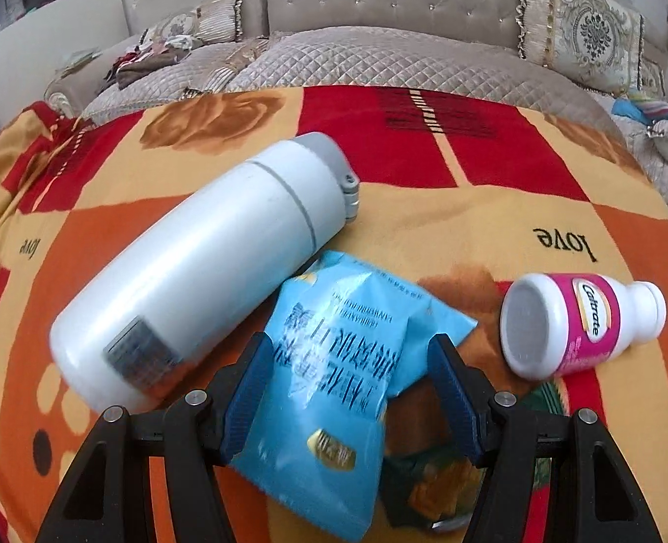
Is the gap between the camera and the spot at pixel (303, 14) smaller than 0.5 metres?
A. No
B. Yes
A
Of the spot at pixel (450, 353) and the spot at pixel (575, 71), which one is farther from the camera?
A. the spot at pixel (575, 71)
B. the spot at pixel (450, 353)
A
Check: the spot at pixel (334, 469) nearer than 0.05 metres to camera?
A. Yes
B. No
B
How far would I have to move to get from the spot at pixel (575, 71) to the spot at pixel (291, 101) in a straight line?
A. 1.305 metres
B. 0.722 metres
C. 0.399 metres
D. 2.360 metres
A
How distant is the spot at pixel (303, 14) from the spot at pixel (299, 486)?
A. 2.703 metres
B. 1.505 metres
B
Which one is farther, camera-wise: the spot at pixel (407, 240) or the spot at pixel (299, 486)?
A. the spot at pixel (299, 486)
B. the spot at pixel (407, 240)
B
